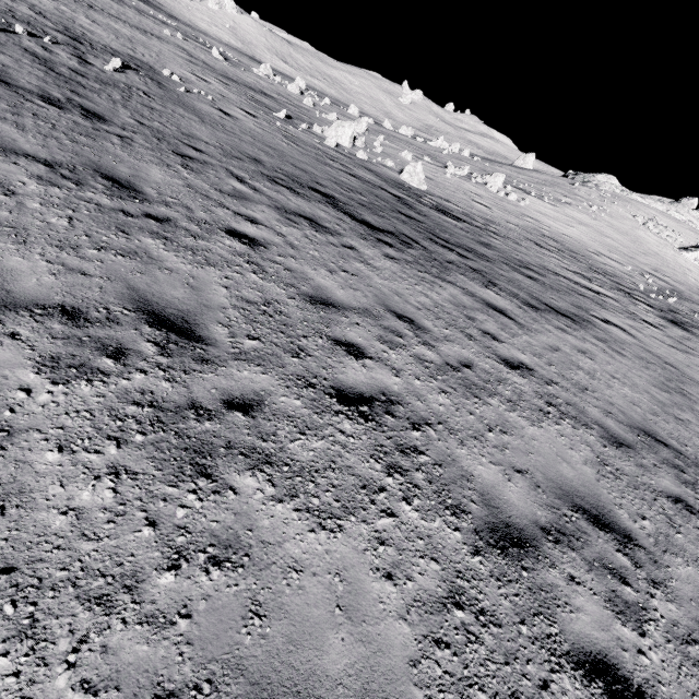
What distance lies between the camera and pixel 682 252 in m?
43.7

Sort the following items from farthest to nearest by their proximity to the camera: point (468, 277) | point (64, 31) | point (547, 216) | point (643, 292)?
point (547, 216) → point (643, 292) → point (64, 31) → point (468, 277)

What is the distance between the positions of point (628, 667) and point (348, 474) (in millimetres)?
2904

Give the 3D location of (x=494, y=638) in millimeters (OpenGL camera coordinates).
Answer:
(1150, -2296, -2777)

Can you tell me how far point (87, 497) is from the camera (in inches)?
95.2

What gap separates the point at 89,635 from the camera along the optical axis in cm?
193

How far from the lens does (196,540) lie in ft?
8.14

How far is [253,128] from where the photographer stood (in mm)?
15156

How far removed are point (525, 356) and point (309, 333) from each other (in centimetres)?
517

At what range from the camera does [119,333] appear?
363 cm

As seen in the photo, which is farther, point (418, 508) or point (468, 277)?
point (468, 277)

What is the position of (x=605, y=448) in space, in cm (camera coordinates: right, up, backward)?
(433, -167, -591)

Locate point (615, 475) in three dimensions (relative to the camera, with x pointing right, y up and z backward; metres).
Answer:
(4.09, -1.94, -5.37)

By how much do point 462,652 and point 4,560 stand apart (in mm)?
3076

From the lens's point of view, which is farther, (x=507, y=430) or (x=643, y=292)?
(x=643, y=292)

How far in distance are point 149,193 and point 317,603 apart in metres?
6.98

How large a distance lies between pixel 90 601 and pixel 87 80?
47.0 ft

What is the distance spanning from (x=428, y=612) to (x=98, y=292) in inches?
180

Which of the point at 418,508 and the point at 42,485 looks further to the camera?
the point at 418,508

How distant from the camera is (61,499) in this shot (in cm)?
235

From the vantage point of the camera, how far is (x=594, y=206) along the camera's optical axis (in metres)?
42.4

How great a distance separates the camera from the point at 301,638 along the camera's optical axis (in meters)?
2.29

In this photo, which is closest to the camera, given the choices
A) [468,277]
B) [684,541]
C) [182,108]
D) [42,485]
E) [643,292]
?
[42,485]
